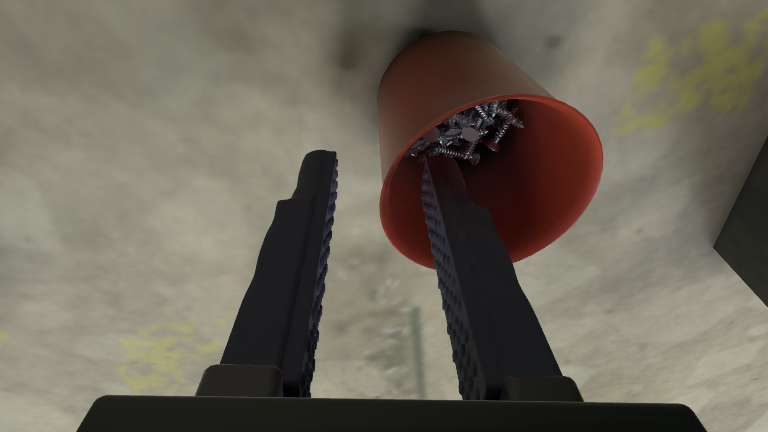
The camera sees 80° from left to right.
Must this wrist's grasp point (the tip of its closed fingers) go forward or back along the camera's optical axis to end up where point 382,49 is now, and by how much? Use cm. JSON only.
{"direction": "forward", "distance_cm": 2.1}

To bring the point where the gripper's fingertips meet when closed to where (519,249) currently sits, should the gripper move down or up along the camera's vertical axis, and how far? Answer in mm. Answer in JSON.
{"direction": "down", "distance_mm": 28}

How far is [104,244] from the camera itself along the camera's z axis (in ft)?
0.776

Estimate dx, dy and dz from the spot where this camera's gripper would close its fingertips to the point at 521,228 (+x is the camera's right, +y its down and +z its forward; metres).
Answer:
(0.056, 0.020, 0.016)

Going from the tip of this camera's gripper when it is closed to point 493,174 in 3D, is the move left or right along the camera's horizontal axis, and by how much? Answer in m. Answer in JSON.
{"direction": "right", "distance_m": 0.050}

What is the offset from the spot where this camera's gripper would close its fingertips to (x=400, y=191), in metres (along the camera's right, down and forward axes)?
(0.008, 0.005, 0.021)

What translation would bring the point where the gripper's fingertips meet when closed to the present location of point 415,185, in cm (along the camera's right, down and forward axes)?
(1.5, 0.2, 3.5)

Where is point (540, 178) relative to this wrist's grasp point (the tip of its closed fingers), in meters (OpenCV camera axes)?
(0.064, 0.000, 0.017)

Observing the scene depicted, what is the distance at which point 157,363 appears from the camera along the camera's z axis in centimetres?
31.2

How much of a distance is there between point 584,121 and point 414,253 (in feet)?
0.238

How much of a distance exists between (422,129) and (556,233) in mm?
73

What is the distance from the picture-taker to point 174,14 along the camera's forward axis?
0.169 metres

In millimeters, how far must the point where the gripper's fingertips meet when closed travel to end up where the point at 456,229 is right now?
54

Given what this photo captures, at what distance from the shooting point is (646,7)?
19.2cm

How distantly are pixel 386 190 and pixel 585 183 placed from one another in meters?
0.071

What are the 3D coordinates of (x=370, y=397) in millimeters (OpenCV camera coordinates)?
(-11, 151, 386)

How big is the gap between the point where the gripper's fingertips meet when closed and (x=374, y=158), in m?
0.058

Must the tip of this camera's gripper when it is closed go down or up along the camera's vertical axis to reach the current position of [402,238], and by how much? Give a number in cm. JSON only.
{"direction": "down", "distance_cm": 2.3}

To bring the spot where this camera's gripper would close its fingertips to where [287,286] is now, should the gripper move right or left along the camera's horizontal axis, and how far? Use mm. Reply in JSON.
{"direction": "left", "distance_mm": 19}

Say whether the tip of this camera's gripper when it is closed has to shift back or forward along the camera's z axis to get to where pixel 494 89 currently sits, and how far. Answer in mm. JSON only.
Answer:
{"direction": "back", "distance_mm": 30}
